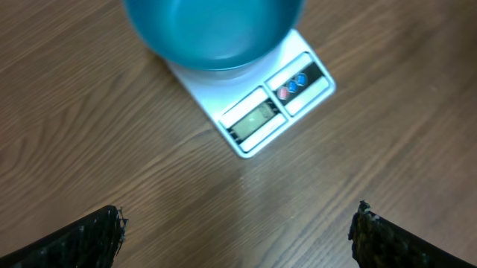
[request] tool tip to the blue bowl at 211,34, distance please
[reply] around 0.240 m
[request] Check whether the scale at 254,97 sits less than 0.11 m away from the jaw tips.
[reply] no
